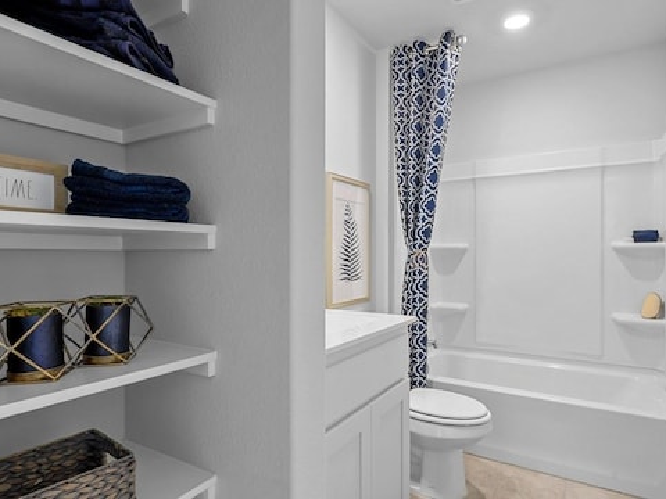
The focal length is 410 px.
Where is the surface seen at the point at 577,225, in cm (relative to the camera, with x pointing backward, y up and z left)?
(-284, 17, -173)

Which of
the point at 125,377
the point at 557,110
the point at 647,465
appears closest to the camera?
the point at 125,377

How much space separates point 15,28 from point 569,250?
312cm

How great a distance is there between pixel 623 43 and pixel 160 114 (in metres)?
2.99

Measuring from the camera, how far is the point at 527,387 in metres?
2.92

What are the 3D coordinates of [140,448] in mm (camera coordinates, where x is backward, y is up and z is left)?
(-1139, -534, 513)

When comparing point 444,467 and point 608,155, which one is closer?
point 444,467

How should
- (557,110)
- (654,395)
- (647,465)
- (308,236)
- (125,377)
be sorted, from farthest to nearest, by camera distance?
(557,110), (654,395), (647,465), (308,236), (125,377)

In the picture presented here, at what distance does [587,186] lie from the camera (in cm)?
280

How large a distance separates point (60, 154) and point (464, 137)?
9.45 ft

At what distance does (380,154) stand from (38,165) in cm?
239

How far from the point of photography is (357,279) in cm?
275

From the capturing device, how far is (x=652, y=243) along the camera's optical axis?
96.3 inches

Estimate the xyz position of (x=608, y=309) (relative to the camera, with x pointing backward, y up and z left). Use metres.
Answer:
(-2.74, -0.41, -1.89)

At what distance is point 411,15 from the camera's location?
2.46 m

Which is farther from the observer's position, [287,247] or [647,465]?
[647,465]

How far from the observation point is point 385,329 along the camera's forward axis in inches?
61.8

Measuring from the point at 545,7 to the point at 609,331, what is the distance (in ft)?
6.87

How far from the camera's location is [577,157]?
2.81 metres

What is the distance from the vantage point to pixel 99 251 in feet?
3.78

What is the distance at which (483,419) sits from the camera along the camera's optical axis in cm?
200

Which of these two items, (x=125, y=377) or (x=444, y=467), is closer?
(x=125, y=377)

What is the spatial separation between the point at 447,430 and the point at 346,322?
0.81m
